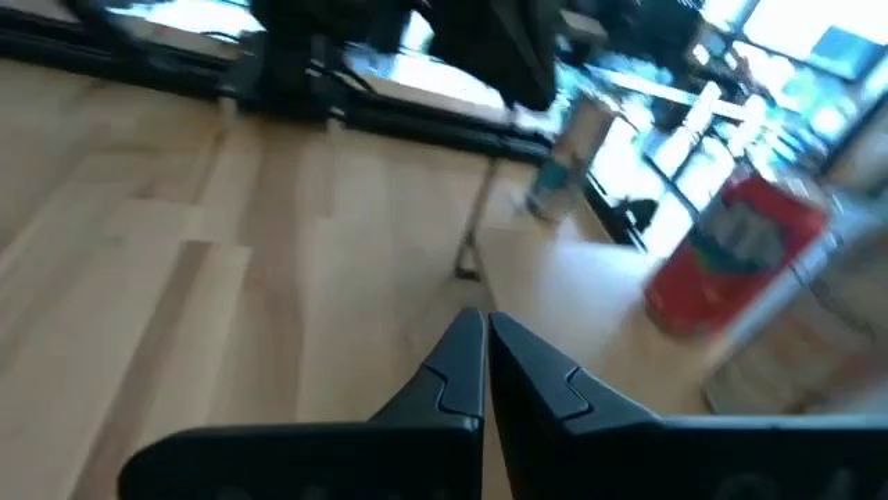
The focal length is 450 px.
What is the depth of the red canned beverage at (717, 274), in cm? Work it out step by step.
True size ≈ 12.4 cm
Edges: (670, 331), (796, 180)
Size in pixels = √((796 − 670)² + (331 − 180)²) = 197 px
Depth = focal length × true size ÷ size in pixels = 450 × 12.4 ÷ 197 = 28.3 cm
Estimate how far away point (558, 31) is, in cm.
26.2
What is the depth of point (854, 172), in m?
3.911
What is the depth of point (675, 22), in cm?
205.0
